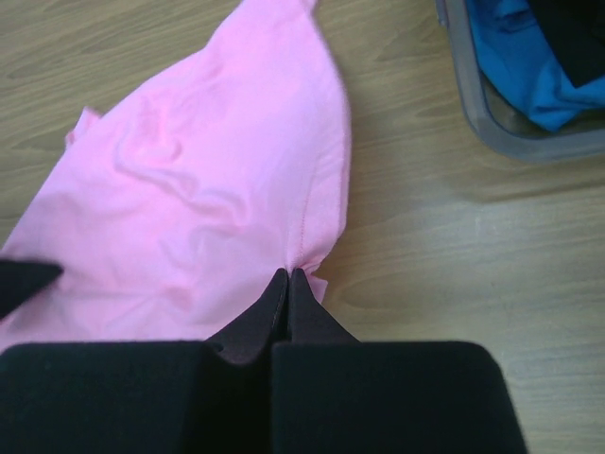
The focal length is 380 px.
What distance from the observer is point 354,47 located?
0.33m

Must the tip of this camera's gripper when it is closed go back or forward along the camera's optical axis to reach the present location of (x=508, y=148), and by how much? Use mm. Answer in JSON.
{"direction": "forward", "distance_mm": 62}

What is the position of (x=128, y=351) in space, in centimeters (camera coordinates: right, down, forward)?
(-1.6, 1.1, 3.4)

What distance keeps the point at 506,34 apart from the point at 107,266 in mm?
398

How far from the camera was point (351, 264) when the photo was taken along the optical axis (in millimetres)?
315

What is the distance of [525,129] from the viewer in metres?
0.29

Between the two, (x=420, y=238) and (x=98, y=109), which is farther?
(x=98, y=109)

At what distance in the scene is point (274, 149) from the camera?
0.30 meters

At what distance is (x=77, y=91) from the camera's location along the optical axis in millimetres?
416

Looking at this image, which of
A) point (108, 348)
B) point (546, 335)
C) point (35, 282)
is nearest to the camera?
point (108, 348)

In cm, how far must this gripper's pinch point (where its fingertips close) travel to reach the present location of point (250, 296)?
16.1

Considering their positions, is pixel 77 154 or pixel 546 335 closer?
pixel 546 335

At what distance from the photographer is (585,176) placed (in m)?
0.27

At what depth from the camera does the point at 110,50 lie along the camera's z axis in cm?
40.9

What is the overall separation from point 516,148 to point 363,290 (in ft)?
0.51

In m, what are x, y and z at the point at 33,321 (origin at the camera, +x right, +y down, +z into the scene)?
(-0.285, 0.096, 0.389)

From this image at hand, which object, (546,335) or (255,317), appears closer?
(255,317)

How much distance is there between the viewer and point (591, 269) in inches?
10.54

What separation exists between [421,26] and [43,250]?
428 mm

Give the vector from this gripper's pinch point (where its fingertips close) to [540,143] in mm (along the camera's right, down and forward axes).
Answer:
(137, -68, 58)

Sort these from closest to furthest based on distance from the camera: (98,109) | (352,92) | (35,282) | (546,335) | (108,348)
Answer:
(108,348), (546,335), (352,92), (35,282), (98,109)

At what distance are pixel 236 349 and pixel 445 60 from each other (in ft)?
1.04

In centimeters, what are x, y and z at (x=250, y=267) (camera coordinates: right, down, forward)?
(-4.4, 3.0, 30.3)

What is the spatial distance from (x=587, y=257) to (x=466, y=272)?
3.30 inches

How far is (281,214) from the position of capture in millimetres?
290

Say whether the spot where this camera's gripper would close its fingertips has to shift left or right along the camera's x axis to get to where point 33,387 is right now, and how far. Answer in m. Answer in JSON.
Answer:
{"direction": "left", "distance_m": 0.018}

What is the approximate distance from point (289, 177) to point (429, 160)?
11.6cm
